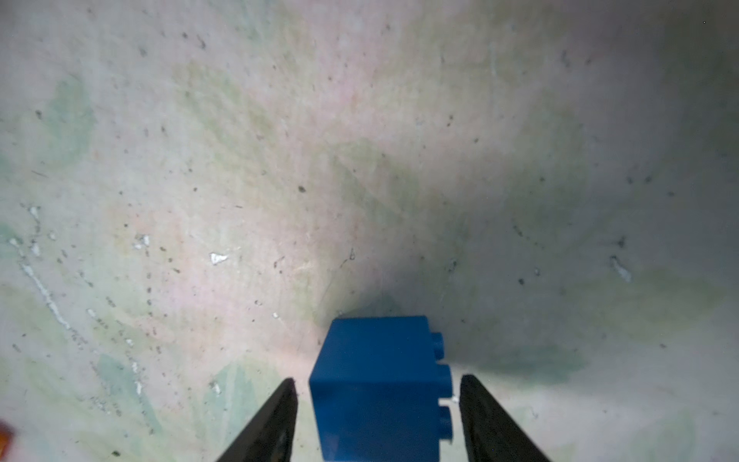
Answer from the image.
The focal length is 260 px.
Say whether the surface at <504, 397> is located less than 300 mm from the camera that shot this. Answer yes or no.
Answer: yes
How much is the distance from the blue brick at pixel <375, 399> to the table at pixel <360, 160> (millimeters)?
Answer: I'd say 70 mm.
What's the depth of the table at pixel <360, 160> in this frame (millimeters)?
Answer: Roughly 88 mm.
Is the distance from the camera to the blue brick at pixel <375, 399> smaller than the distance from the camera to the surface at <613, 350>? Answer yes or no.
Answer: yes
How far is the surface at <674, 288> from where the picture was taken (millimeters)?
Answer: The surface at <674, 288> sits about 91 mm away.
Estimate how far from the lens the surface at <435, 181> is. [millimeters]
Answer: Looks like 88 mm.
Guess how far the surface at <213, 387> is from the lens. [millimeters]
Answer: Approximately 122 mm.
